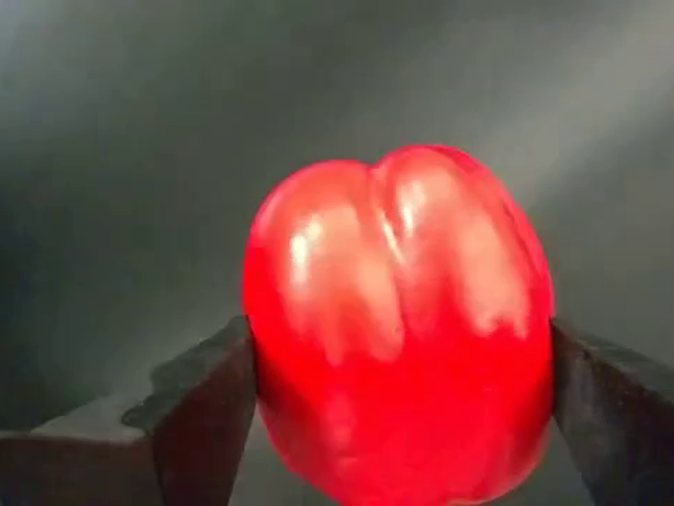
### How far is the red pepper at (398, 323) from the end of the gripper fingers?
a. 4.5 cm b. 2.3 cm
b

